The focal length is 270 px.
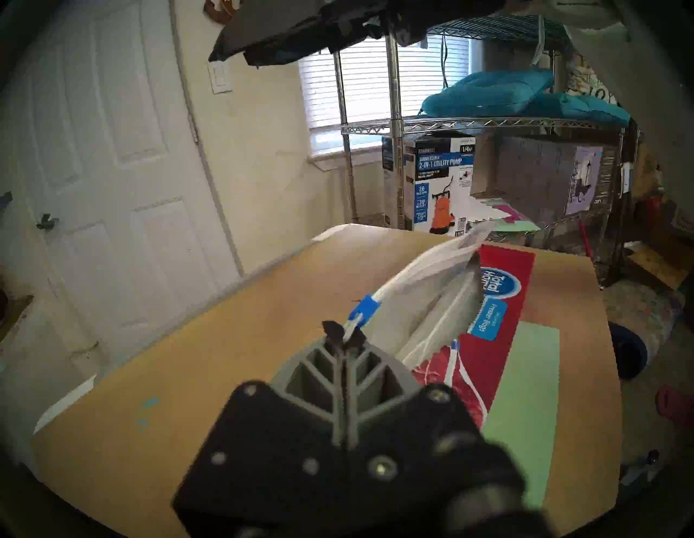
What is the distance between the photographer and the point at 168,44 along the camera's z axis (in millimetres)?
730

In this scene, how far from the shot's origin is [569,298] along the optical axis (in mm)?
291

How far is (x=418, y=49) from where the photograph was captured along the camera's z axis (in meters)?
1.022

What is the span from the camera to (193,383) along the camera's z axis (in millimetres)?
240

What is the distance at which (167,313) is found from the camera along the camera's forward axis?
1.185 m

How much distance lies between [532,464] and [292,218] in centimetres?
109.9

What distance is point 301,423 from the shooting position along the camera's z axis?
0.217 feet

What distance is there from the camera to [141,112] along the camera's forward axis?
81.0cm

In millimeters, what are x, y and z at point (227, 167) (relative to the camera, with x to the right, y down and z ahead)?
(-453, -384, 968)

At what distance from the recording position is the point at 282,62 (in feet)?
0.610

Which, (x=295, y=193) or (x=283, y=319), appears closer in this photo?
(x=283, y=319)

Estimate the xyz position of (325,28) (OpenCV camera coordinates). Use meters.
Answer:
(-0.015, -0.180, 0.173)

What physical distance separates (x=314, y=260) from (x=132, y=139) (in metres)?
0.956

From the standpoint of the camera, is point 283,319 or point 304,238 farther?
point 304,238

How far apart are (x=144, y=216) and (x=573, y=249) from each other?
2.288m

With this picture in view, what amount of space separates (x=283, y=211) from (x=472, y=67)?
44.39 inches

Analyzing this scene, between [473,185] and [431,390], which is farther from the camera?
[473,185]
